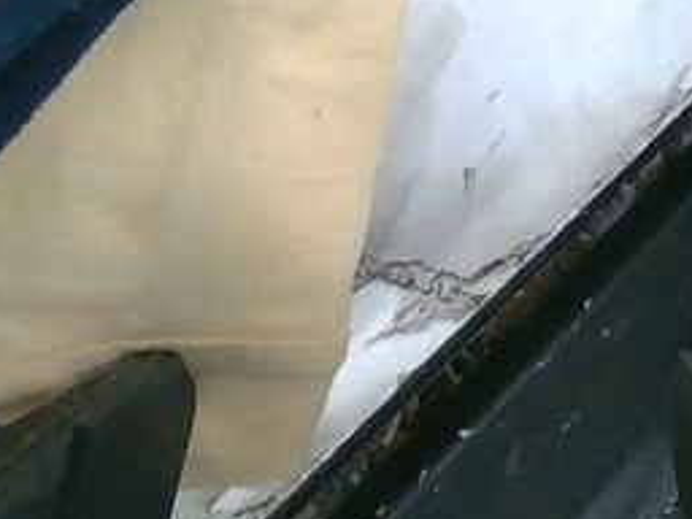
| point (x=409, y=139) distance to camera (cm) | 17.4 |
| farther from viewpoint point (x=555, y=282) vs point (x=95, y=366) | point (x=555, y=282) |
| point (x=50, y=12) depth (from camera) (cm) | 12.4 |
| depth at point (x=79, y=431) (cm) | 11.5 |
| point (x=631, y=436) depth (from camera) (cm) | 23.1 |
